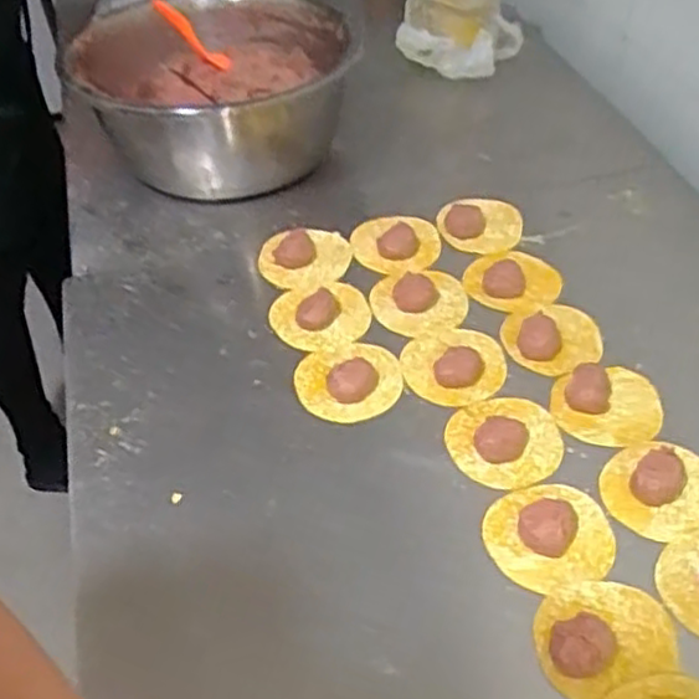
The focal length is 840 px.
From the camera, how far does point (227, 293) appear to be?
75.3cm

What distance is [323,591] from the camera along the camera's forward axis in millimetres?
525

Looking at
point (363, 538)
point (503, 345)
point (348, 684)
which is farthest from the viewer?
point (503, 345)

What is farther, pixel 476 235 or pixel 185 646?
pixel 476 235

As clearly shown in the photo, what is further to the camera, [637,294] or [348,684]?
[637,294]

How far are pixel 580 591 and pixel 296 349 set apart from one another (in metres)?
0.300

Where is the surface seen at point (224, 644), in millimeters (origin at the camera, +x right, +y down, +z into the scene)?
(-76, 180, 507)

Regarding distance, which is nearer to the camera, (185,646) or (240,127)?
(185,646)

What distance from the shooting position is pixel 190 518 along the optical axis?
0.572m

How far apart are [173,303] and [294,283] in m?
0.109

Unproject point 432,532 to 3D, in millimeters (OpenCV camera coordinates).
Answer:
(56, 122, 551)

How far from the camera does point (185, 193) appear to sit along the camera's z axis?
0.843 meters

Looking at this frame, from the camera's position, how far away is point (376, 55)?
1.122m

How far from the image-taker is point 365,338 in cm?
69.3

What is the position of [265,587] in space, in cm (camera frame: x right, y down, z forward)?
(-5.3, 15.2, 52.9)

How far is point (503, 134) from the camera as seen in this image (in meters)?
0.879

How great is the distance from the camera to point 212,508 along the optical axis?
57.9cm

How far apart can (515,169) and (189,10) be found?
0.394 m

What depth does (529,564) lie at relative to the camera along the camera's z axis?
20.66 inches

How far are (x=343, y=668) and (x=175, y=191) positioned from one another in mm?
525

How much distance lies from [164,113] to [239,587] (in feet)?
1.459

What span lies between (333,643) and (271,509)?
11.2 cm

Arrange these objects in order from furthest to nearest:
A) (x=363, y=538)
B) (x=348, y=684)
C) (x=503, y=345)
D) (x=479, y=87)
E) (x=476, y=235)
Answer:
(x=479, y=87), (x=476, y=235), (x=503, y=345), (x=363, y=538), (x=348, y=684)
